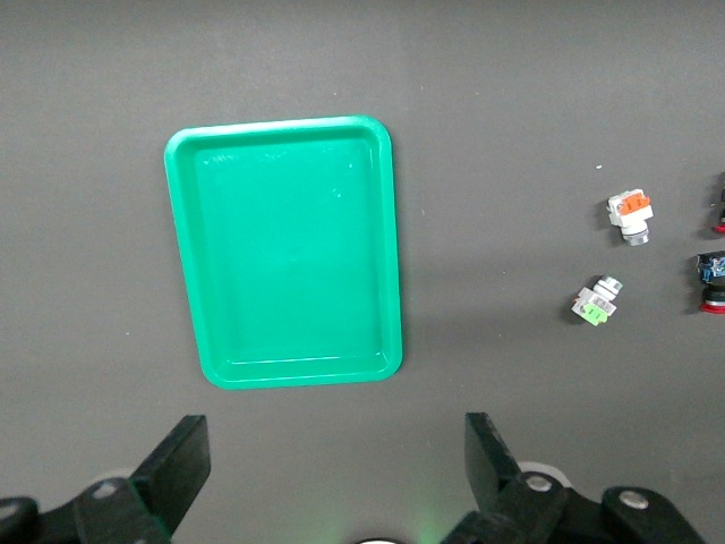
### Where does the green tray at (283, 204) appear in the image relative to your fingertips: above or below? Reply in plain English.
The green tray at (283, 204) appears above the fingertips in the image.

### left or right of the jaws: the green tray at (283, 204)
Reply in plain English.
To center on the green tray at (283, 204), the arm must translate left.

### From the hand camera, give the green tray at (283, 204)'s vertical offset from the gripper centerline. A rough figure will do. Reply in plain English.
Measured in the wrist cam image, the green tray at (283, 204)'s vertical distance from the end effector's aim line is 12 centimeters up.

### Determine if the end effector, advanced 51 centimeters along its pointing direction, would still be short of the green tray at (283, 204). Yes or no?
No.

